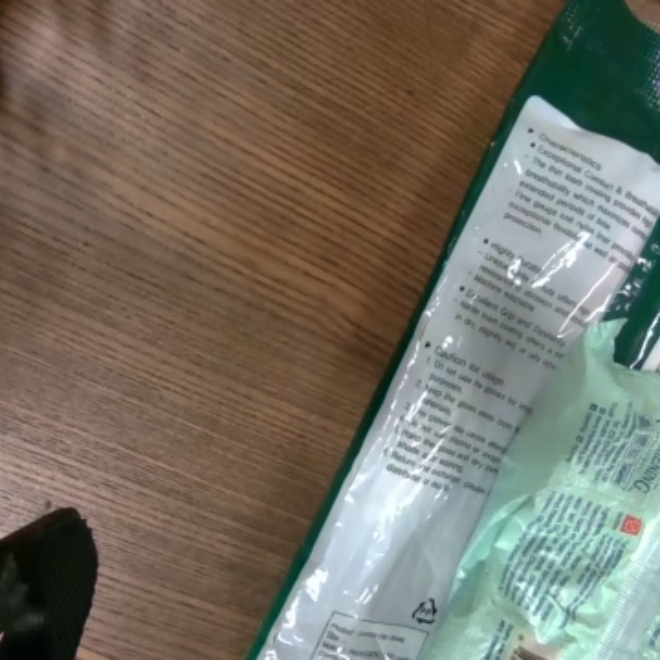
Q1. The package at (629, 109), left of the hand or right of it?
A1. It's right for the package at (629, 109).

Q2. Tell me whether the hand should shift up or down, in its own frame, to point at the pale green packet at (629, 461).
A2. The gripper should go down.

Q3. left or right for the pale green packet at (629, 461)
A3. Easy: right.

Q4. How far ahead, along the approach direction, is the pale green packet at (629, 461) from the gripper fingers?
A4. About 0.050 m.

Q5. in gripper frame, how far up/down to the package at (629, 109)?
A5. It's 0.054 m up in the gripper's frame.

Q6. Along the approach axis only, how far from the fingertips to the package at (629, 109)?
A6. Roughly 0.120 m.

